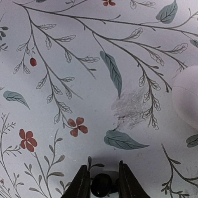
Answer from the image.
Prompt: Q: in the tool frame, how should the end effector translate to align with the tiny black earbud near 102,185 in centimetres?
Response: left 0.1, down 0.6

